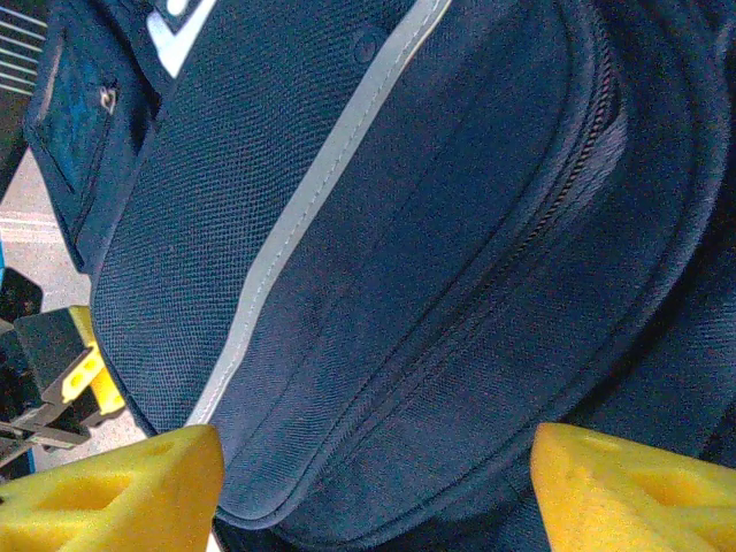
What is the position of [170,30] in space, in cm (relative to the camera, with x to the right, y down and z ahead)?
(-9.2, -11.5, 20.6)

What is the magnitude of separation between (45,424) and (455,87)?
0.313 meters

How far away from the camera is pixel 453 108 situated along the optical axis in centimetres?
11.1

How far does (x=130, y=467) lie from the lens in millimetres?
72

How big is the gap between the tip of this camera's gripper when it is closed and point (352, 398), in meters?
0.047

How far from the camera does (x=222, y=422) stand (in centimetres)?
17.8

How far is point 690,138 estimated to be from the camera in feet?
0.324

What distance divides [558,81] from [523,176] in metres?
0.021

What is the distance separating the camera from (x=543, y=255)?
111 mm

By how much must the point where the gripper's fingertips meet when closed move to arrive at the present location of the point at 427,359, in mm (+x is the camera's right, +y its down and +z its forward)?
(15, -12, 34)

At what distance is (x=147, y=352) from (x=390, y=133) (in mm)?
157

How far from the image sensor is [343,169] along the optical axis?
0.423 feet

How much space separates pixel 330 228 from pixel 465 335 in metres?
0.050

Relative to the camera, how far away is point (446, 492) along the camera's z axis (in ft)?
0.445

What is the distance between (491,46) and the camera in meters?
0.105

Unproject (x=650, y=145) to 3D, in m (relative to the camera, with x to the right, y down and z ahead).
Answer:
(0.064, -0.031, 0.102)

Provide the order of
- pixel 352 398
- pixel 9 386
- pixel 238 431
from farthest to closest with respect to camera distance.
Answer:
1. pixel 9 386
2. pixel 238 431
3. pixel 352 398

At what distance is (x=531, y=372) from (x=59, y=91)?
33.7cm

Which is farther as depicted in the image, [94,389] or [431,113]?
[94,389]

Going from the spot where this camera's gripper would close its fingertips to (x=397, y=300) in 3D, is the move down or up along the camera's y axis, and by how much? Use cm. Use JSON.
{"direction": "up", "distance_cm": 2.9}

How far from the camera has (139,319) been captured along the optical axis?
209mm

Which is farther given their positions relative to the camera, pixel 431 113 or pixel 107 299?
pixel 107 299

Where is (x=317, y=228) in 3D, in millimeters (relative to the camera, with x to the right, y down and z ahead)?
(-16, -16, 136)

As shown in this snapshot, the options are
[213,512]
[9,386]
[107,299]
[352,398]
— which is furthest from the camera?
[9,386]

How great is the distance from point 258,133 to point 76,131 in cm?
18.6

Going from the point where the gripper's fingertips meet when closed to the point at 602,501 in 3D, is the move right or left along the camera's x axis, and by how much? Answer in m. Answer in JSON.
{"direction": "right", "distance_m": 0.033}

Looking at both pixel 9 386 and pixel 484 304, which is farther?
pixel 9 386
